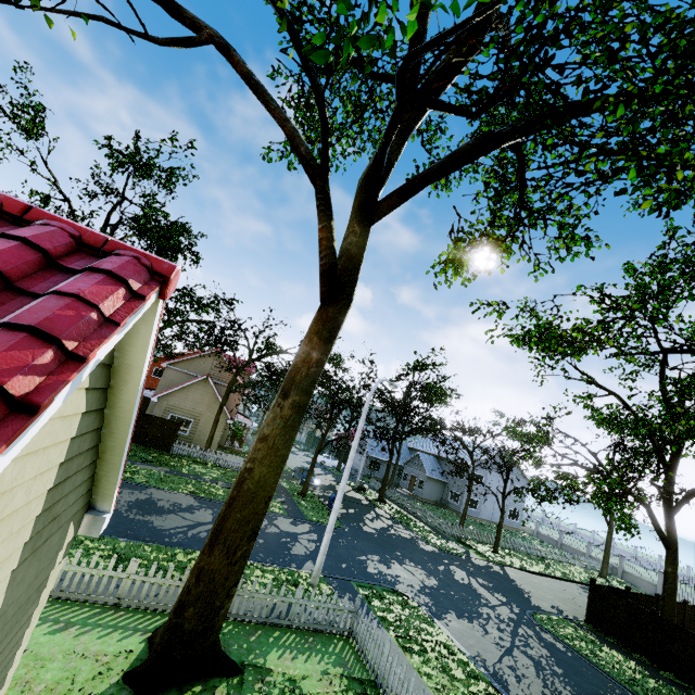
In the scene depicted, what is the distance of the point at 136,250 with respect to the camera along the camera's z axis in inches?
120

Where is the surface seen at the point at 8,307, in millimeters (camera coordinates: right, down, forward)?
(-2028, -237, 2076)

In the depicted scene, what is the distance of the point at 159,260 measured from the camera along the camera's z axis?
3100 mm

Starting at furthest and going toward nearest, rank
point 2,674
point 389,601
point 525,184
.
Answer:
point 389,601 > point 525,184 > point 2,674

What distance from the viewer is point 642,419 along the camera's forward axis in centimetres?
1270

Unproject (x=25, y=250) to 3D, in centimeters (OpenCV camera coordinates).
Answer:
(-224, -68, 242)

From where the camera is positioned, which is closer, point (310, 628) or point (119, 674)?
point (119, 674)

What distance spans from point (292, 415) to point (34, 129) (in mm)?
35397

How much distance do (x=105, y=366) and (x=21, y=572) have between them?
2188 millimetres

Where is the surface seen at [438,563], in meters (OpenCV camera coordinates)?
(5.59, 13.30, 21.44)

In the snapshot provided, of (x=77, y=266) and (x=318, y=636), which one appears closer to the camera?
(x=77, y=266)

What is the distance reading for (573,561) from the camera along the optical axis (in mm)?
34500

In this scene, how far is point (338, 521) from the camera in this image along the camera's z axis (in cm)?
2350

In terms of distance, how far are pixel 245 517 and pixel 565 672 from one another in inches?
558

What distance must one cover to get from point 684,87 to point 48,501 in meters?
11.4

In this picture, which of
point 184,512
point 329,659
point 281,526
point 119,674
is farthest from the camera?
point 281,526

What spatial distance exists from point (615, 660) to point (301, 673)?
15.8 m

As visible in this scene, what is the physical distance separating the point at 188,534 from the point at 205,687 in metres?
8.13

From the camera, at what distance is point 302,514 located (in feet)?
73.7

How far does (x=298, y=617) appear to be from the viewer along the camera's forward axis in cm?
1074

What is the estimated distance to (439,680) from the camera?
32.8 ft

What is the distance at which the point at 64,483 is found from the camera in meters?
3.71

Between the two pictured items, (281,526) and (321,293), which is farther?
(281,526)
